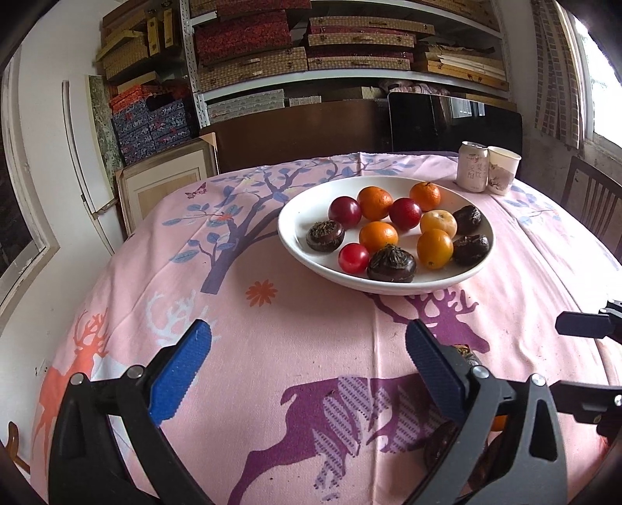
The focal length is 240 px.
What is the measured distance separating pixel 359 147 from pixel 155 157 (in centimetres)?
106.1

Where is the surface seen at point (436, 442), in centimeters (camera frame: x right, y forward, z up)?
(8.0, 9.8, -11.6)

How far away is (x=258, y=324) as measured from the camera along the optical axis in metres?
0.199

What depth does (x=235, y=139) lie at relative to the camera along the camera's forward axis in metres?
1.038

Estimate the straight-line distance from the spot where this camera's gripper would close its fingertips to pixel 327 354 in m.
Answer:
0.056

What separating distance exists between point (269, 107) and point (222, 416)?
1234 millimetres

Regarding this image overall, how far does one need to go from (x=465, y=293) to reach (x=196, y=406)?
0.250 meters

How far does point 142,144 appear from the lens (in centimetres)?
104.3

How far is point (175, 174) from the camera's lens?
1.035m

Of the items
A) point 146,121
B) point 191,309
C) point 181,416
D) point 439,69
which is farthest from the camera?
point 146,121

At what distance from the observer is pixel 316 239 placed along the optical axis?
0.808 feet

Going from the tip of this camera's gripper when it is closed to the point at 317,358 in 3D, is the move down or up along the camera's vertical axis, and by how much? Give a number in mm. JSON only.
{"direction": "down", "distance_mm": 42}

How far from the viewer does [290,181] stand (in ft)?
1.543

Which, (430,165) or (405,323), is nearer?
(405,323)

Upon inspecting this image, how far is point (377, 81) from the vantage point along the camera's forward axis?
102.2cm

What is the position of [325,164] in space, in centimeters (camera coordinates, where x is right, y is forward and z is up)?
(4.0, 51.8, 20.9)

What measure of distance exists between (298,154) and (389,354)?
1.097 metres

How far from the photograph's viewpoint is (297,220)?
0.979 ft

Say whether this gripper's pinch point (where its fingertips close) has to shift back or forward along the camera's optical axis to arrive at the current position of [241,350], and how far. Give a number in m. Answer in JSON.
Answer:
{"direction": "forward", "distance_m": 0.048}

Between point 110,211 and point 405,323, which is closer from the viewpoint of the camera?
point 405,323

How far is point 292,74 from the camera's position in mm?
890

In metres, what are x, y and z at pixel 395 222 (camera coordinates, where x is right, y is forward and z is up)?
(0.104, 0.269, 0.039)

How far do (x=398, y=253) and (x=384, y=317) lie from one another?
0.055 m

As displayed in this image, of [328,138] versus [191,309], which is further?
[328,138]

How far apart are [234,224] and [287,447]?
1.017 feet

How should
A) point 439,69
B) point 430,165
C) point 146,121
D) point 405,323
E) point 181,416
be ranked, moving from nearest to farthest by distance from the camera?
point 181,416 < point 405,323 < point 430,165 < point 439,69 < point 146,121

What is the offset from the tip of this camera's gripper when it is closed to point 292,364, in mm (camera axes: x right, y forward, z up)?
(-11, 35, -46)
